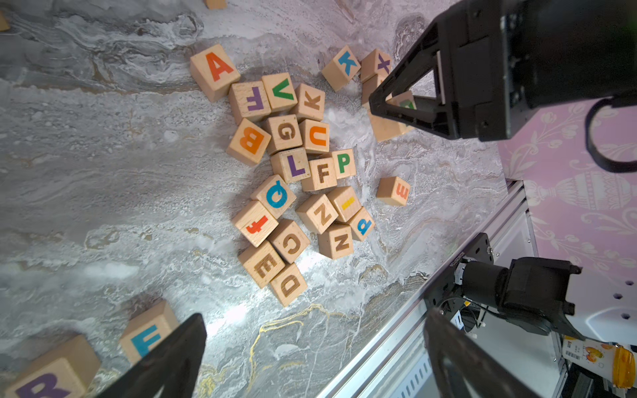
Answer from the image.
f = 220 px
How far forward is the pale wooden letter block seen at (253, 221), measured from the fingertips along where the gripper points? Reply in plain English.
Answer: The along-axis distance from the fingertips to the pale wooden letter block seen at (253, 221) works out to 11.1 cm.
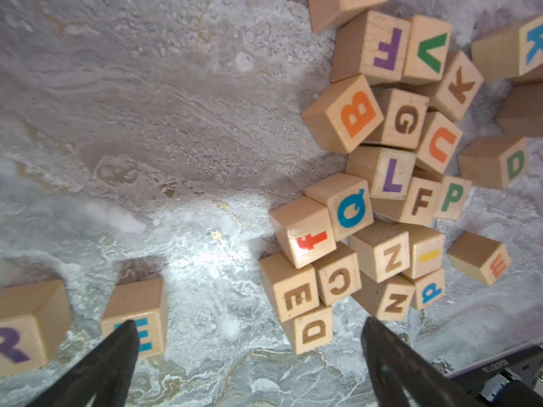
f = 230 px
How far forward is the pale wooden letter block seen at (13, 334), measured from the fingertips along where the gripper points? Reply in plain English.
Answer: The along-axis distance from the fingertips to the pale wooden letter block seen at (13, 334) works out to 0.7 cm.
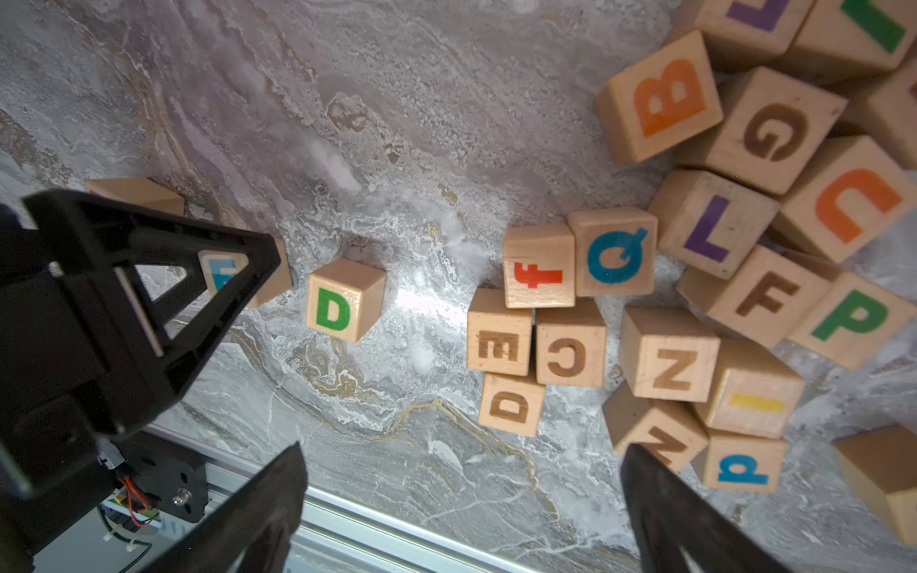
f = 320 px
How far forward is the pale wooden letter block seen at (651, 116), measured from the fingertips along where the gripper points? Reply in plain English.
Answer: The along-axis distance from the fingertips to the pale wooden letter block seen at (651, 116) works out to 6.3 cm.
